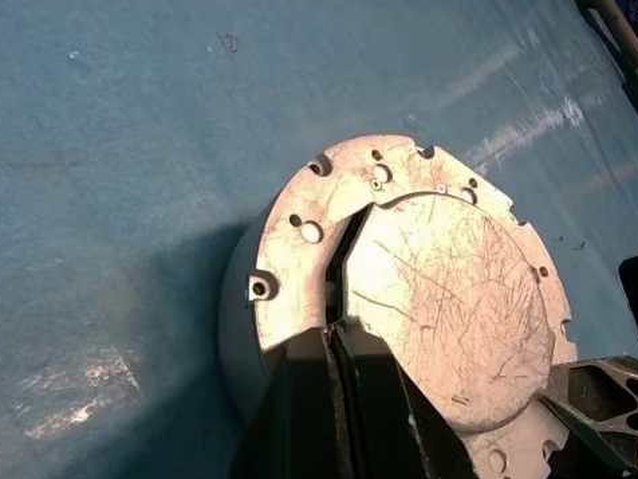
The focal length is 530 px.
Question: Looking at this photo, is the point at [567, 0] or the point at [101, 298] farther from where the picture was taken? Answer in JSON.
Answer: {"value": "point at [567, 0]"}

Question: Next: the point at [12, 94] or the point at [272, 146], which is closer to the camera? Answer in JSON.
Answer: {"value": "point at [12, 94]"}

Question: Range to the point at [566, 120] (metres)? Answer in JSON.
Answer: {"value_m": 0.461}

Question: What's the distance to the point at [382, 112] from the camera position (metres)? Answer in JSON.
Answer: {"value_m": 0.240}

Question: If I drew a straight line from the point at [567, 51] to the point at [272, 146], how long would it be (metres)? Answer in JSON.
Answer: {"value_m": 0.514}

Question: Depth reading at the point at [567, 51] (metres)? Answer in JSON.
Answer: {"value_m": 0.580}

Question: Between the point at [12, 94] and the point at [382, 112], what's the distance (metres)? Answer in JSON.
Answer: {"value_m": 0.157}

